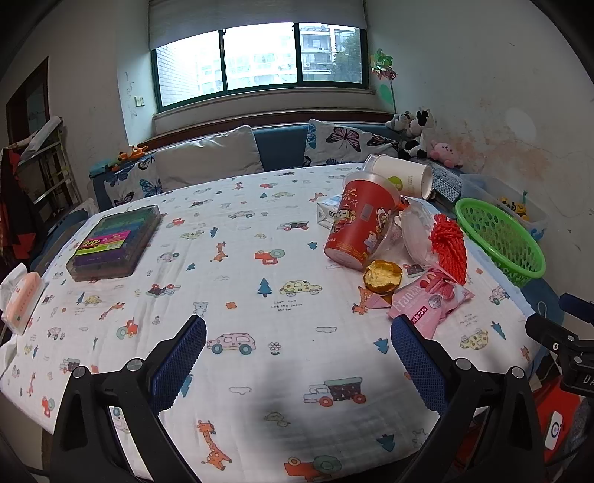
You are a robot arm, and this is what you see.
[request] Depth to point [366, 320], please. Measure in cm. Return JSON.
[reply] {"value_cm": 24.3}
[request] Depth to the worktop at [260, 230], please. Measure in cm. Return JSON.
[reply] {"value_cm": 40.1}
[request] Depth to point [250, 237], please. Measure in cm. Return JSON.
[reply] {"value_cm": 38.7}
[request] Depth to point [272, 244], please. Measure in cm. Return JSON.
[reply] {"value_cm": 36.7}
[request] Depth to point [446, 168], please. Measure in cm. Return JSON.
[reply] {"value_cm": 103.2}
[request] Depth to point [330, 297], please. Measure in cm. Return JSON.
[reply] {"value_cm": 27.5}
